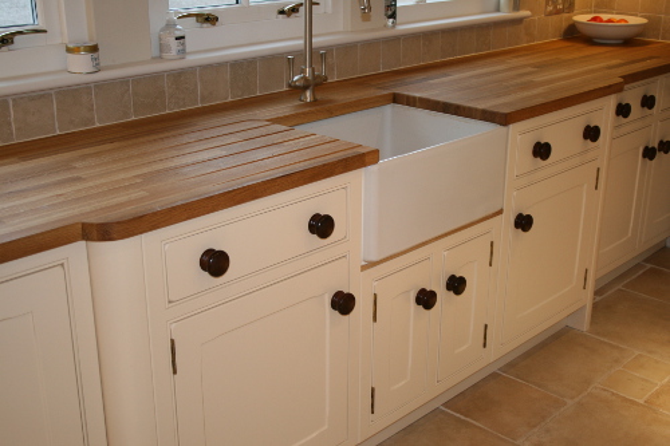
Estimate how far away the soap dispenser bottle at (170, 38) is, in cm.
234.6
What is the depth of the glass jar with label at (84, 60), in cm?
213.9
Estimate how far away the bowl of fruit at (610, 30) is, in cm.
358.6
